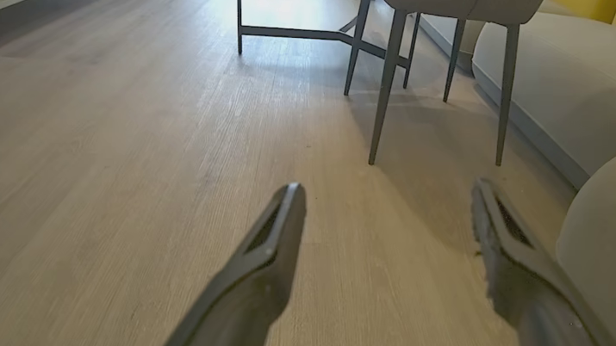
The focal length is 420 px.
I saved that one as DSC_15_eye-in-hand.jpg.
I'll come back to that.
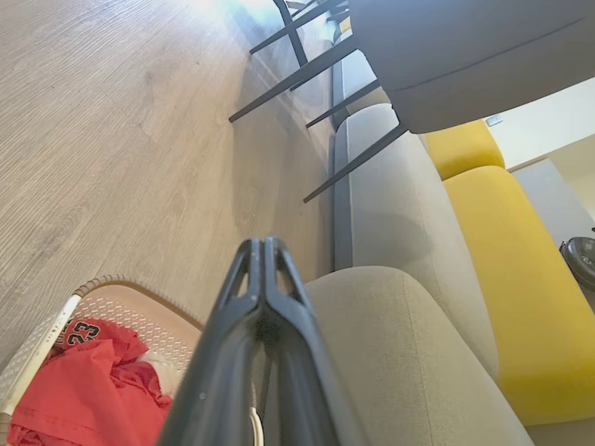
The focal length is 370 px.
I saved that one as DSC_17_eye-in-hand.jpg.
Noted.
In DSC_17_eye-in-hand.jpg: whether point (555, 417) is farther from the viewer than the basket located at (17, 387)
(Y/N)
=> Y.
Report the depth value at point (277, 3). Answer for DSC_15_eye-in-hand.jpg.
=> It's roughly 291 centimeters from the lens.
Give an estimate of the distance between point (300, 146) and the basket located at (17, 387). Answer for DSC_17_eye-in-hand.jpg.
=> My estimate is 130 centimeters.
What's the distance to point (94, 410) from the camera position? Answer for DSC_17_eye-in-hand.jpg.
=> Roughly 41 centimeters.
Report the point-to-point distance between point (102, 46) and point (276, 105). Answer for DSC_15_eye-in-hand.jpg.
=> I'd say 90 centimeters.
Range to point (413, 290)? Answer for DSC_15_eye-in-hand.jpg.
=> 79 centimeters from the camera.
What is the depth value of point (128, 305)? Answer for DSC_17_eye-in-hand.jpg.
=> Depth: 46 centimeters.
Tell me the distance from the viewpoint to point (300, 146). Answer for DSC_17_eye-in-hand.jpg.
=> It's about 149 centimeters away.
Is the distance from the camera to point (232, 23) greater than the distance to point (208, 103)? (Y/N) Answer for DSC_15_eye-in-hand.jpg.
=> Y.
